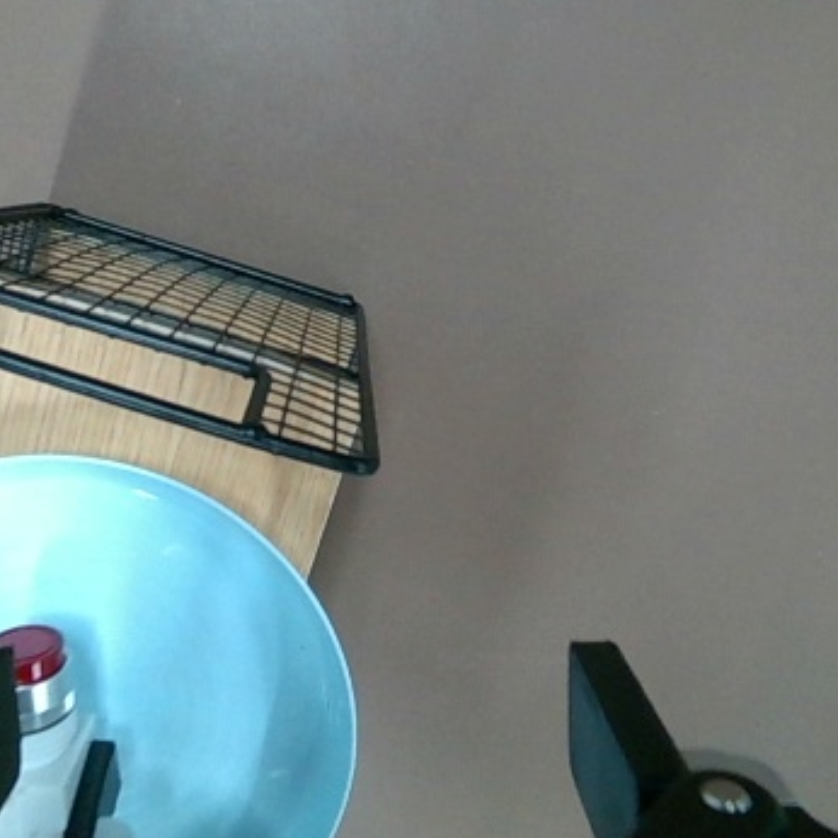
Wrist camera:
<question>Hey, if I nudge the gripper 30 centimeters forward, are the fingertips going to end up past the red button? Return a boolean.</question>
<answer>True</answer>
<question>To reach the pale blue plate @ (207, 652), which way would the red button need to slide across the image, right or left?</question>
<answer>Right</answer>
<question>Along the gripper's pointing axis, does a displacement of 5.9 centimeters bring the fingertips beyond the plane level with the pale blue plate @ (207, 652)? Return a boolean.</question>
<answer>False</answer>
